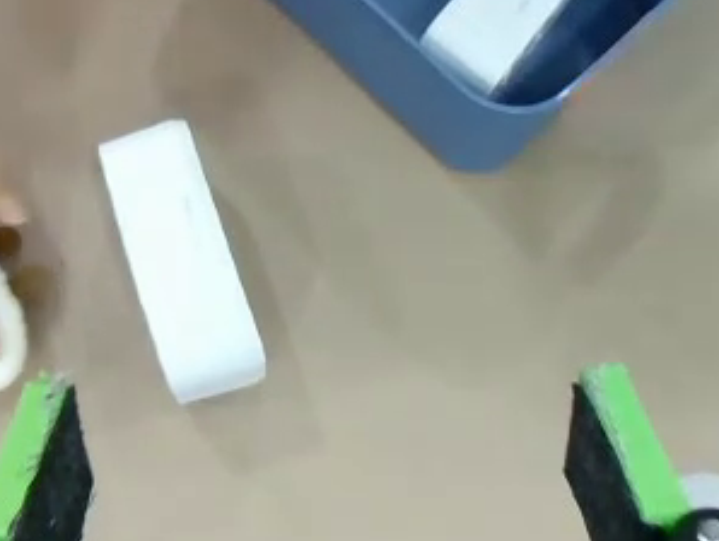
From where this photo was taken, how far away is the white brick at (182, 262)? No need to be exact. approx. 41 centimetres
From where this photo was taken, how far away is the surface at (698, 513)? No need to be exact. approx. 11 centimetres
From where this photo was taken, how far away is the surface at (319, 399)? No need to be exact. approx. 47 centimetres
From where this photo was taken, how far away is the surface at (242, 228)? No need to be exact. approx. 49 centimetres
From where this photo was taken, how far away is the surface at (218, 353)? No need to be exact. approx. 40 centimetres
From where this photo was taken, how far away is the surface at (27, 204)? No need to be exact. approx. 48 centimetres
